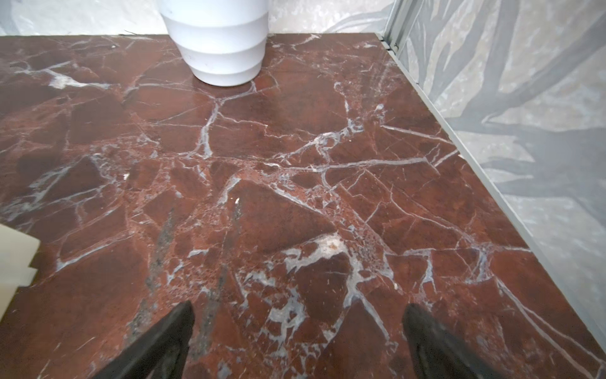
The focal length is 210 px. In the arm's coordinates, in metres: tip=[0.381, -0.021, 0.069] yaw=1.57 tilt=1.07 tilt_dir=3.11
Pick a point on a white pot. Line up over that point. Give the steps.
White pot: pixel (216, 49)
Where the gripper would land: (288, 324)
Error right in the picture: about -0.076 m
Error up in the picture: about 0.225 m
Picture right, in the arm's axes = (cos(yaw), sin(yaw)) = (cos(1.57), sin(1.57)) = (0.001, 1.000)
Picture up, in the arm's axes = (-sin(yaw), cos(yaw)) = (-1.000, 0.001)
Move = error right * picture right + error up * picture up = -0.076 * (0.001, 1.000) + 0.225 * (-1.000, 0.001) = (-0.225, -0.076) m
Target = tip + move = (0.381, -0.021) + (-0.225, -0.076) = (0.156, -0.097) m
Distance to move = sqrt((-0.225)^2 + (-0.076)^2) = 0.237 m
Lined up before the move (within 0.02 m)? 0.237 >= 0.02, so no
